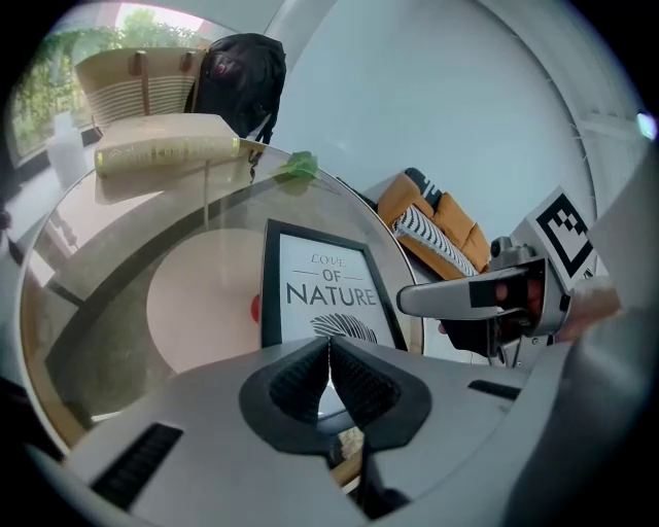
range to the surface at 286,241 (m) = 0.16
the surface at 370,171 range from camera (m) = 1.57
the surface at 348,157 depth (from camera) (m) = 1.52
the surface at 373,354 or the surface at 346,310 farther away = surface at 346,310
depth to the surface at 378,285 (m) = 0.18
